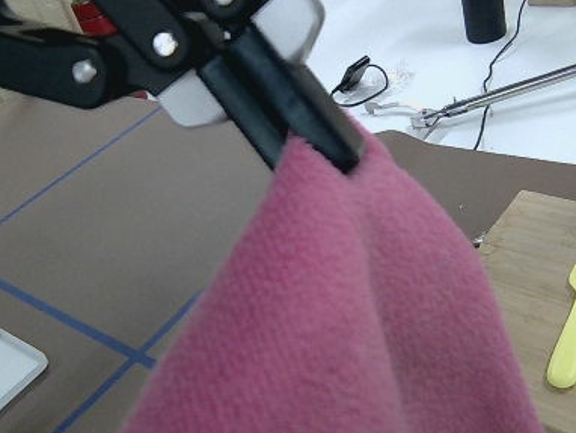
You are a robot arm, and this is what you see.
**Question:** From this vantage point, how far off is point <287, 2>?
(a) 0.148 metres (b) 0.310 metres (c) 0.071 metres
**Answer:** (a)

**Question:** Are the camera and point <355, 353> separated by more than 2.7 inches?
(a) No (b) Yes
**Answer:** (b)

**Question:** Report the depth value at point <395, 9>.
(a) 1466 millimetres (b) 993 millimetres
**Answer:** (a)

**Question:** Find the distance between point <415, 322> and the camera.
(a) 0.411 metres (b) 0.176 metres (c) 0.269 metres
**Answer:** (b)

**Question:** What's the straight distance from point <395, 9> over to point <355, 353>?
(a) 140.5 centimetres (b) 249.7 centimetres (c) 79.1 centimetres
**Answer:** (a)

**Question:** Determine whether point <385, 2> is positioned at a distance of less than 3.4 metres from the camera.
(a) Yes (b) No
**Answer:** (a)

